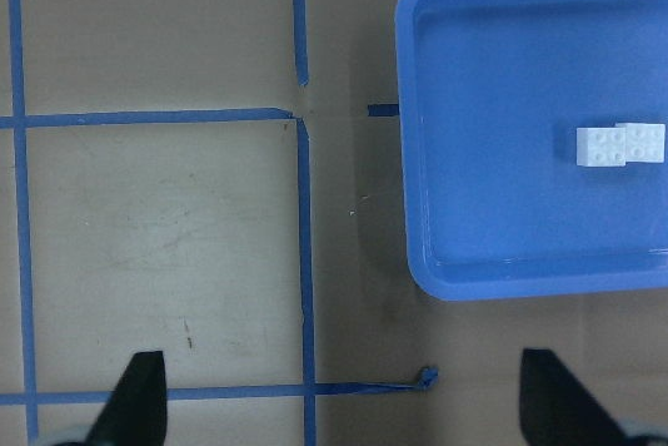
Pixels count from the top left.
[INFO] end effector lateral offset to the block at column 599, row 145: right: 233 mm
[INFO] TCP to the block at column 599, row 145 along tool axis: 327 mm
